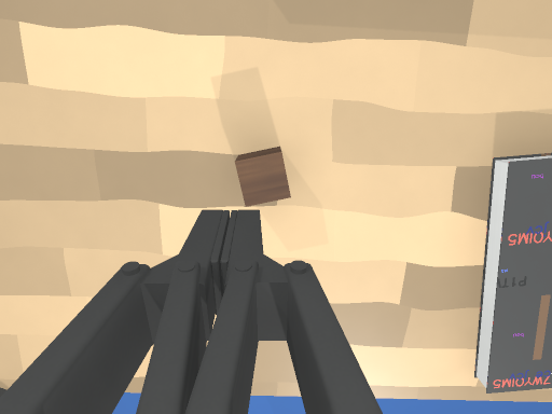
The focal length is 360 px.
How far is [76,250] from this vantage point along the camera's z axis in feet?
0.95

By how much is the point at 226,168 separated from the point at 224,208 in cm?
3.2

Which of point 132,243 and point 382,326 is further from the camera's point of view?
point 382,326

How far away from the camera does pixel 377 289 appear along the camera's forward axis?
1.008 ft

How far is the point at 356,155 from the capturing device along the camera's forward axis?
275mm

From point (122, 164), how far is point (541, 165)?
1.013 feet

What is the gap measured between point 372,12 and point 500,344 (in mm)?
283

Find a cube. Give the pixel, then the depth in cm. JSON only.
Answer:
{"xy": [262, 176], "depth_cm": 24.5}

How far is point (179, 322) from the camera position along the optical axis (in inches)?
3.11

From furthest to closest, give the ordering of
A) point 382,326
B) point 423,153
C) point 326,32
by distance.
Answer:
1. point 382,326
2. point 423,153
3. point 326,32

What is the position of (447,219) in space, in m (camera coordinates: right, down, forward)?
(0.139, 0.010, 0.291)

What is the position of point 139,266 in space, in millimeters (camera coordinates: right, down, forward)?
(-37, 16, 98)

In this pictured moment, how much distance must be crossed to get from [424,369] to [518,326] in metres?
0.09

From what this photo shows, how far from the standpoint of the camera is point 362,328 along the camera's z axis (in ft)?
1.04

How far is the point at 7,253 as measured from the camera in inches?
11.44

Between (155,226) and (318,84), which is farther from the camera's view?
(155,226)

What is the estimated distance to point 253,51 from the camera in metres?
0.25

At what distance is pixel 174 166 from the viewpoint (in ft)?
0.90
